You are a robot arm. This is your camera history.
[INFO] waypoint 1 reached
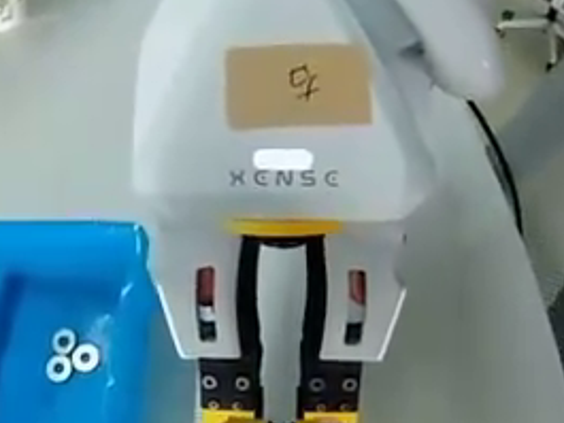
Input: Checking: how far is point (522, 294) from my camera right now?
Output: 0.255 m.
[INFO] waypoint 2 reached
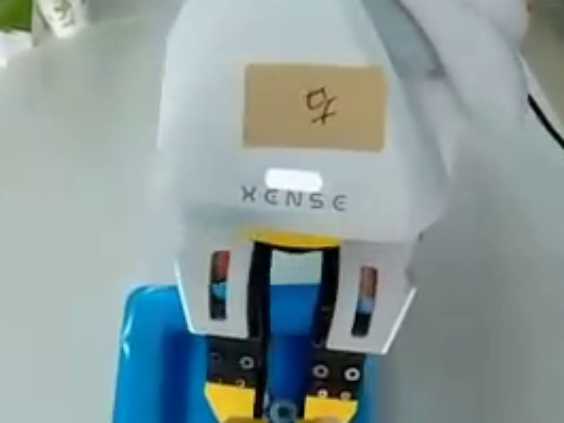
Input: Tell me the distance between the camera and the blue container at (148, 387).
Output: Around 0.229 m.
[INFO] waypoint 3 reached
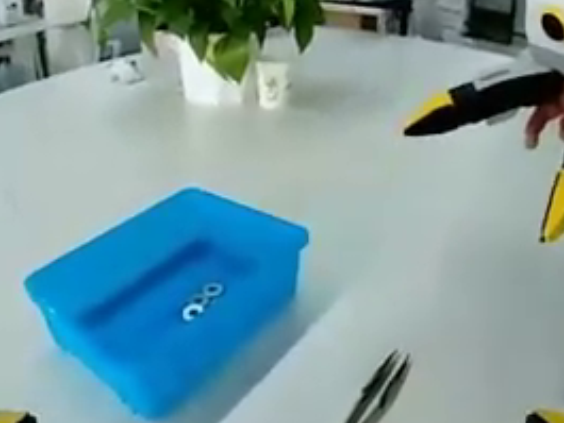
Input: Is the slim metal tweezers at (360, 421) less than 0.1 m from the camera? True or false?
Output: false
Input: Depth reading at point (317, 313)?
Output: It's about 0.320 m away.
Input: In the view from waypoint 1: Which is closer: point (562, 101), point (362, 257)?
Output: Going with point (362, 257).
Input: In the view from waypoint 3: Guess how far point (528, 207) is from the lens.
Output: 0.467 m, roughly.
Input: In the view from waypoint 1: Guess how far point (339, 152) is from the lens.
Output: Around 0.076 m.
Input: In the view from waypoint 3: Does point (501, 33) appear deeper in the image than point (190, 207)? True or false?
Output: true
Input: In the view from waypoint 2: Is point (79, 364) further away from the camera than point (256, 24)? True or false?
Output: true
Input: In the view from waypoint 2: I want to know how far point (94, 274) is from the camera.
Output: It's about 0.293 m away.
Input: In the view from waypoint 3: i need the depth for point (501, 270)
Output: Close to 0.365 m.
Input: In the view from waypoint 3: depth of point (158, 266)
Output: Estimated at 0.356 m.
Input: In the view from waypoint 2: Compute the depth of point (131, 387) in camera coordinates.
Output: The camera is 0.209 m from point (131, 387).
